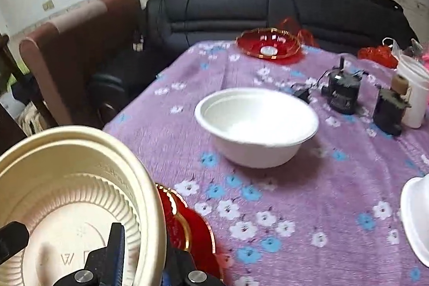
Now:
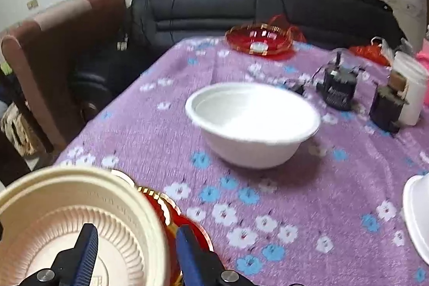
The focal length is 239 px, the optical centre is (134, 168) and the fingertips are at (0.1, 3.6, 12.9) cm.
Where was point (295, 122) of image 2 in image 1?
[296, 126]
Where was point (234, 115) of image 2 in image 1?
[239, 119]
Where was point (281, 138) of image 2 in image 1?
[279, 141]
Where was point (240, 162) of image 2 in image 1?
[243, 163]
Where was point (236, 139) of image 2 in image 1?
[239, 142]
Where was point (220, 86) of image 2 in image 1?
[229, 90]
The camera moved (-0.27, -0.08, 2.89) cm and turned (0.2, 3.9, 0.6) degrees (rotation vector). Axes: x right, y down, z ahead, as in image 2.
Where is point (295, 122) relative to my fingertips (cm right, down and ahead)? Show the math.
Same point in image 1: (296, 126)
Lens distortion: large, but it has little effect on this depth
Corrected for the turn = (296, 126) rotated by (-0.2, -3.9, -0.6) degrees = (273, 127)
Disparity in x = 273 - 295 = -22 px
Pixels from centre = 273 - 134 = 139 px
Depth = (focal length * move right - pixels from centre * move ahead) / disparity = (239 * (-0.27) - 139 * 2.89) / (-22) = (-64.53 - 401.71) / (-22) = -466.24 / (-22) = 21.2 cm
Right of the camera ≈ 17.4 cm
Down from the camera ≈ -5.0 cm
From the fingertips = (right, down, depth) - fingertips = (17.4, -5.0, 21.2) - (0.1, 3.6, 12.9) = (17.3, -8.6, 8.3) cm
Between the fingers? no
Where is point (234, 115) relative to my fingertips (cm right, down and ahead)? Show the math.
Same point in image 1: (239, 119)
Lens distortion: too large to triangulate
Depth ≈ 28.2 cm
Right of the camera ≈ 12.8 cm
Down from the camera ≈ -6.8 cm
From the fingertips = (right, down, depth) - fingertips = (12.8, -6.8, 28.2) - (0.1, 3.6, 12.9) = (12.7, -10.4, 15.3) cm
Between the fingers? no
